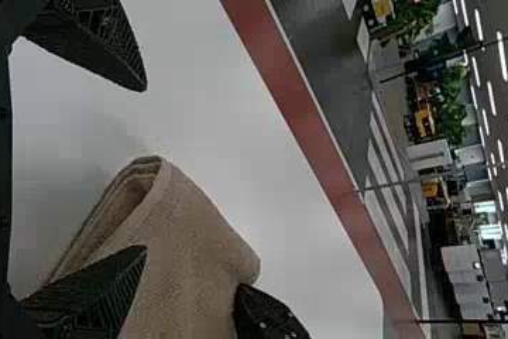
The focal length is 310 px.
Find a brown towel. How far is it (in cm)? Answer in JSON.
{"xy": [154, 211], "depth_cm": 21.6}
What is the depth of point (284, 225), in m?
0.464
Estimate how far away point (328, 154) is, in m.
3.133
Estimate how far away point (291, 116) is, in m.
2.590
